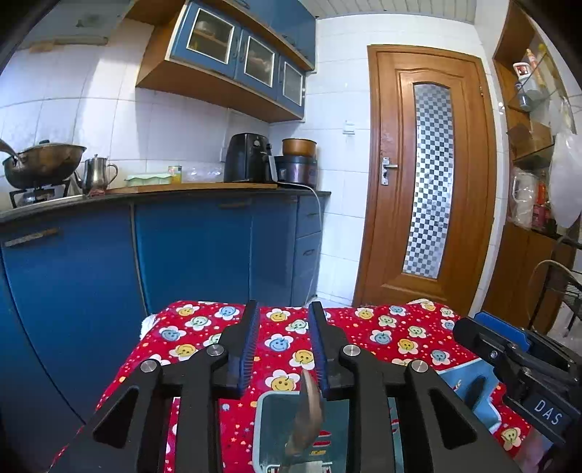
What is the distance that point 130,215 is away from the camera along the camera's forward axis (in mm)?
450

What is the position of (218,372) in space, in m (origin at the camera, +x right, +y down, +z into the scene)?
(-0.024, 0.044, 0.069)

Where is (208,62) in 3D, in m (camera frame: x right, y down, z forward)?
(-0.330, -0.796, 0.669)

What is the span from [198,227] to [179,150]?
25.35 inches

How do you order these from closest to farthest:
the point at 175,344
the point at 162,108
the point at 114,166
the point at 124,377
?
the point at 124,377 < the point at 175,344 < the point at 114,166 < the point at 162,108

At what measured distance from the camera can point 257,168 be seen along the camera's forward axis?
1.087 meters

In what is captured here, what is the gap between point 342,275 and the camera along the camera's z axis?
1.549 meters

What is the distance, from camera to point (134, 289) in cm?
49.2

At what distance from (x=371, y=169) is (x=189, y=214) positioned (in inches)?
44.74

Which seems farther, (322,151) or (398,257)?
(322,151)

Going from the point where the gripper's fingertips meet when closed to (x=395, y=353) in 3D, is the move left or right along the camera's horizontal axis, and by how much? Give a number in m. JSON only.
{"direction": "right", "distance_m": 0.158}

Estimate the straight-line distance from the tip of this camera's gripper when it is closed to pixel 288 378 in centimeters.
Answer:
15.7

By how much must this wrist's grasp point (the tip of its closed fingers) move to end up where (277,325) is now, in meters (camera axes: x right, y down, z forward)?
(-0.013, 0.085, 0.209)

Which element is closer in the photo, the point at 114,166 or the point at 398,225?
the point at 114,166

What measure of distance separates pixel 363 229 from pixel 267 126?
1057 millimetres

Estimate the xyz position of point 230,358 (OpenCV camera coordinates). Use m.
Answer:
(-0.021, 0.041, 0.075)

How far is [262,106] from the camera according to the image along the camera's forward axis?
1189 mm

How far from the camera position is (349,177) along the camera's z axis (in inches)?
54.32

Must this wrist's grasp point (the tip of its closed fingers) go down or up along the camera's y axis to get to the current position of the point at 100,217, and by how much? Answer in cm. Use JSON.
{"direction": "up", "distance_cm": 10.7}

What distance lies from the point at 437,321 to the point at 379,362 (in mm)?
384

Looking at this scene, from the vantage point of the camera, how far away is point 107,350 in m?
0.418

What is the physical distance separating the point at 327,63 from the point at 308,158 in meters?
0.839

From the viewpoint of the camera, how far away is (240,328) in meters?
0.094

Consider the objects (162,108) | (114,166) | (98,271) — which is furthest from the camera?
(162,108)

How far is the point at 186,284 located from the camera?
0.646m

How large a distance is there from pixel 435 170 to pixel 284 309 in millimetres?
1288

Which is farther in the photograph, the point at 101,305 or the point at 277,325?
the point at 101,305
